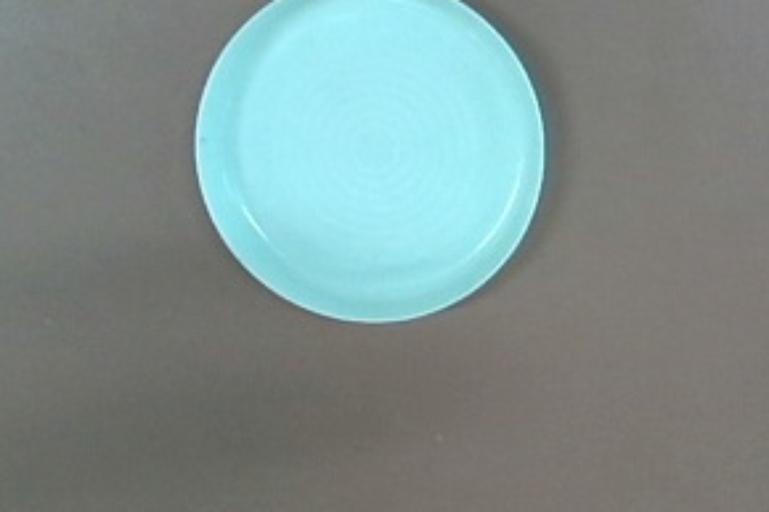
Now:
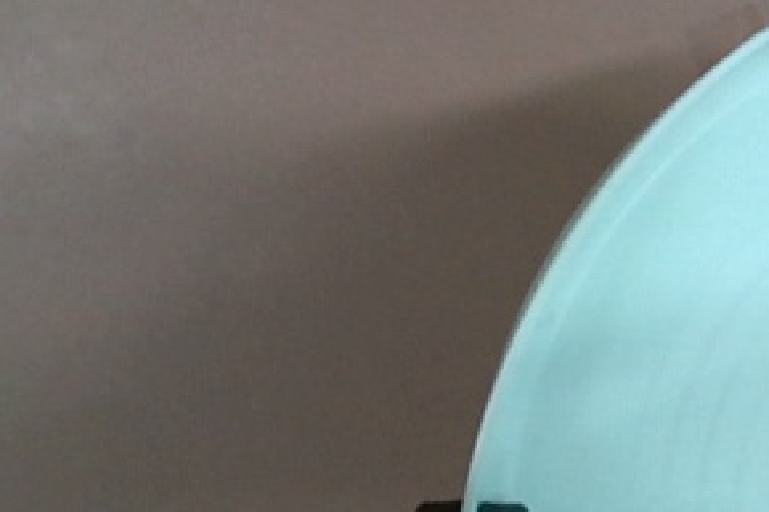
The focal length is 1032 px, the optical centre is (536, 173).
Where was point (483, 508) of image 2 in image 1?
on the gripper
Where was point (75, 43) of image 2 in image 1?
out of view
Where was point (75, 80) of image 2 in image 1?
out of view
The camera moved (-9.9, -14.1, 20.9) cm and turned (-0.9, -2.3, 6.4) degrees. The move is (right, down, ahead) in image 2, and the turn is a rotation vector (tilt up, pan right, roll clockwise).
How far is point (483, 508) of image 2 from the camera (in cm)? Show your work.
Match in image 1: it moves with the camera, so can't triangulate
Estimated depth ≈ 15.7 cm
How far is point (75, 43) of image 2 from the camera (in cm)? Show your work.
Match in image 1: out of view, so can't triangulate
Estimated depth ≈ 33.4 cm
